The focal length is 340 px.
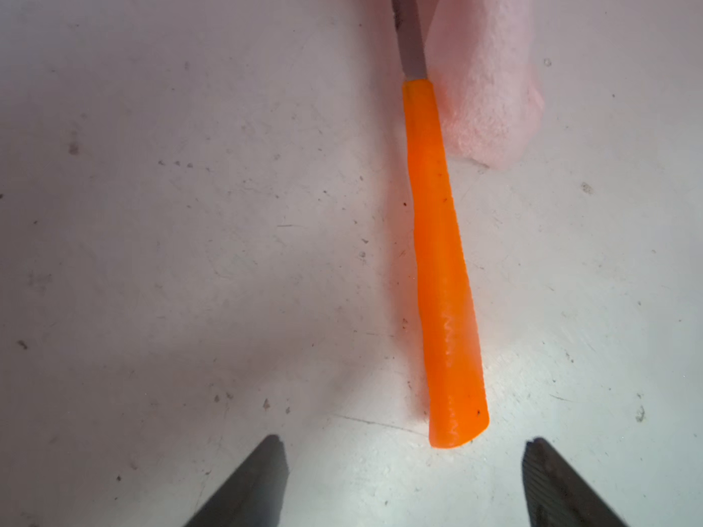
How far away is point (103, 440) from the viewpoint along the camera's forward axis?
0.151 meters

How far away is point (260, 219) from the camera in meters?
0.161

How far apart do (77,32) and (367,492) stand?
0.741 ft

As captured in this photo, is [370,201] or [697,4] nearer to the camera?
[370,201]

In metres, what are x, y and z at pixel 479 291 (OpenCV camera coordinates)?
(0.066, 0.013, 0.164)

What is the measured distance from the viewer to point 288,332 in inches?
6.22

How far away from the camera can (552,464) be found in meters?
0.075

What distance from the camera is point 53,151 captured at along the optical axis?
0.159 meters

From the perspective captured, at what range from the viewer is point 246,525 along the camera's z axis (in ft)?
0.256

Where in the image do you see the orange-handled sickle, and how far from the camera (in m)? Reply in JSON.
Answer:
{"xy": [443, 260], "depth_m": 0.135}

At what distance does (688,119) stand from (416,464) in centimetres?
24.6

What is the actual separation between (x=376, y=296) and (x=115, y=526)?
0.134 metres

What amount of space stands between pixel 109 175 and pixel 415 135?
130 millimetres

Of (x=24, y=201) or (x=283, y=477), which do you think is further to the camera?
(x=24, y=201)

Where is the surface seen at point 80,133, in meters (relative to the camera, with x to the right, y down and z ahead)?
(-0.111, -0.051, 0.160)

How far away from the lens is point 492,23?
0.394 ft

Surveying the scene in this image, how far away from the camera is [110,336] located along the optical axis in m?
0.154
